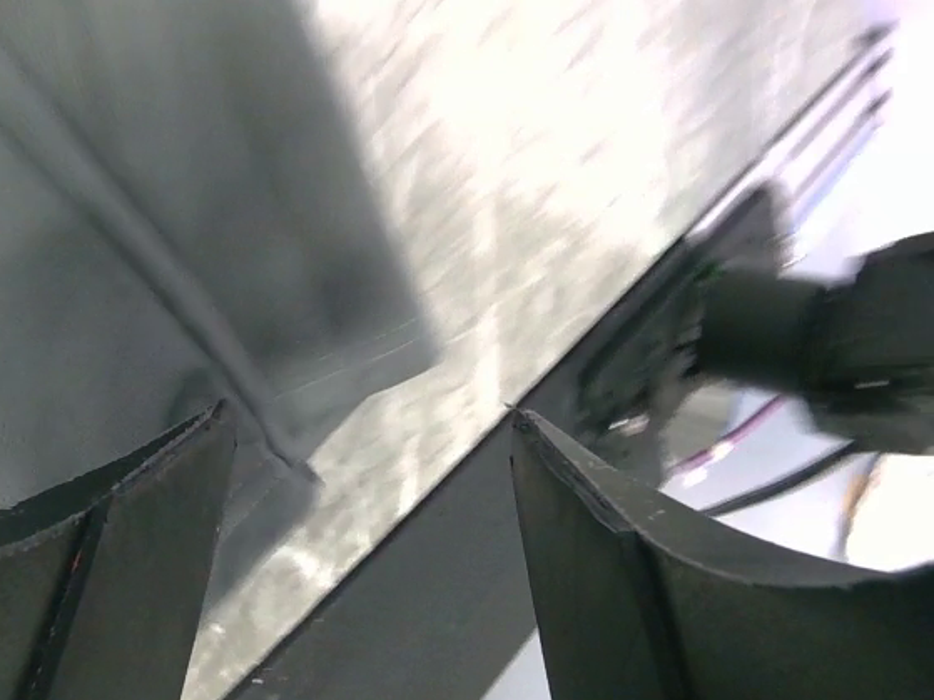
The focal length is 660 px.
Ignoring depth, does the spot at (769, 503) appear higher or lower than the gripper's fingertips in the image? lower
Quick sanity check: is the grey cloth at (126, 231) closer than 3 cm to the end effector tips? no
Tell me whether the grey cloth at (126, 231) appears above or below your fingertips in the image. above
